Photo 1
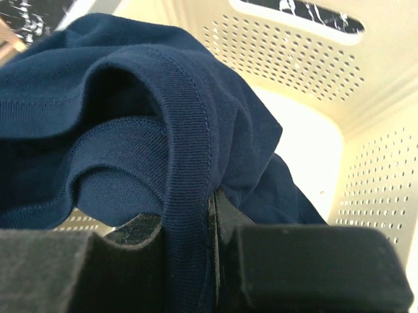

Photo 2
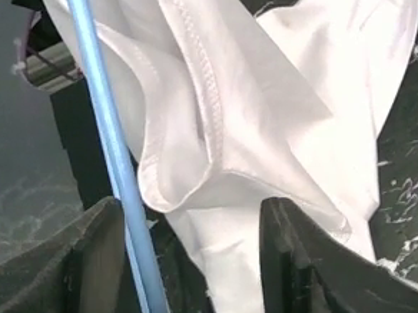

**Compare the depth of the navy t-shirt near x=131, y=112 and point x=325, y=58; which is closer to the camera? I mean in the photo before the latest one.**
The navy t-shirt near x=131, y=112, I think.

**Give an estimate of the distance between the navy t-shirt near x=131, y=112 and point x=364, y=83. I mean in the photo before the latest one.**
It comes to 23.4 centimetres.

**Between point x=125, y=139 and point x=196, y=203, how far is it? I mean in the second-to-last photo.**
Looks like 3.8 centimetres.

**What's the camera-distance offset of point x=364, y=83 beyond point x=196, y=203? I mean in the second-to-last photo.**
That's about 15.7 centimetres.

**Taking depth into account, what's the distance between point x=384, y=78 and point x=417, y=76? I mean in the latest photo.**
Best guess: 3.2 centimetres.

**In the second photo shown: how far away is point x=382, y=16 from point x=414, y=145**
roughly 11.1 centimetres

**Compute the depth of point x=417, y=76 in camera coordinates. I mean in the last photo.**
Estimated at 46.7 centimetres.

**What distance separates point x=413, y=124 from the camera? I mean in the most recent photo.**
About 45.8 centimetres from the camera.

